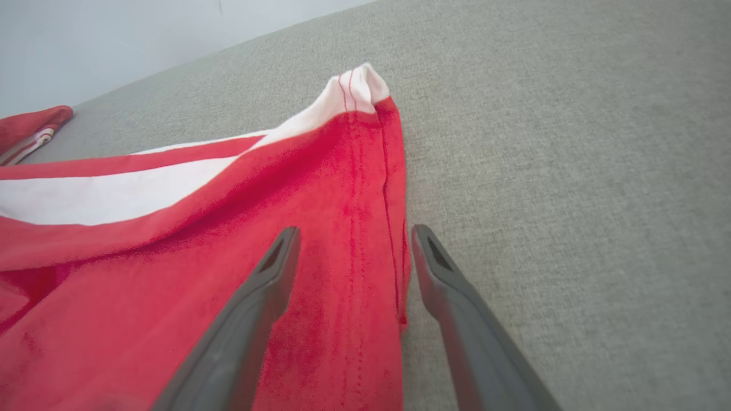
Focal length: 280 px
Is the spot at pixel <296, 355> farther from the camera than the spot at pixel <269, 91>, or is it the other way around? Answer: spot at pixel <269, 91>
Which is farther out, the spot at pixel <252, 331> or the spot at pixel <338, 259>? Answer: spot at pixel <338, 259>
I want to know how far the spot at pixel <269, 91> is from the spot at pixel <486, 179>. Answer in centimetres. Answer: 17.8
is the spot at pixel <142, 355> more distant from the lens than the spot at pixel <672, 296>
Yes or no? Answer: yes
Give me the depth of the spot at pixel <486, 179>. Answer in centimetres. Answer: 13.1
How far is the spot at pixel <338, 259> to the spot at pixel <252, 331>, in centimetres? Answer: 6.2
